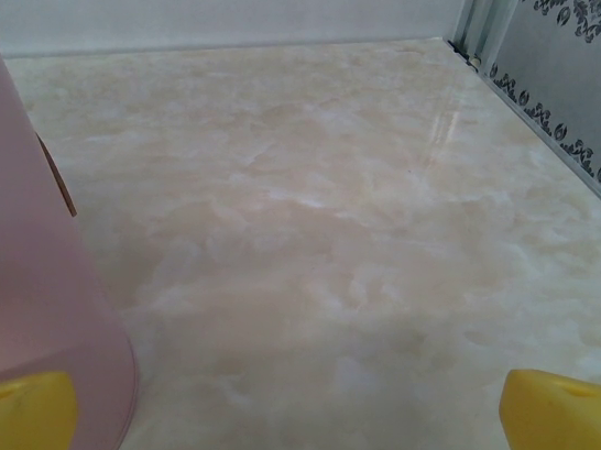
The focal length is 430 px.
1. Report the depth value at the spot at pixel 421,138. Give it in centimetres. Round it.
31
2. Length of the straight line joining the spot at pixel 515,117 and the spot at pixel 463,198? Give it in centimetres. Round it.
12
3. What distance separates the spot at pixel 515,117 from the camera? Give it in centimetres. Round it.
34
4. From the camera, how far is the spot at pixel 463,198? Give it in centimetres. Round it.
27
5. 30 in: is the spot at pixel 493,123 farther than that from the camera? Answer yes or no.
No
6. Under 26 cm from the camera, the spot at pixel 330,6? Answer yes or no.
No
